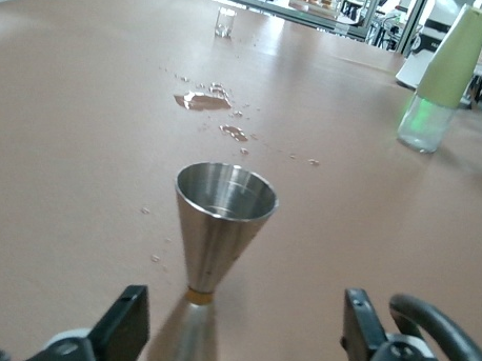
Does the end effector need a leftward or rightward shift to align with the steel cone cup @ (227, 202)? Left.
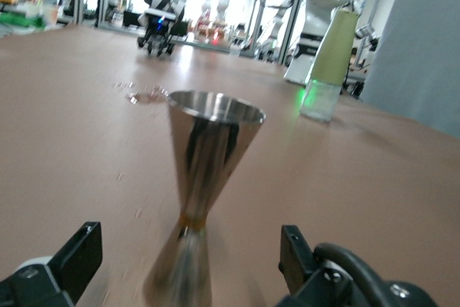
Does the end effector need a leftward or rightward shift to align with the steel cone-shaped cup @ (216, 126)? Right.
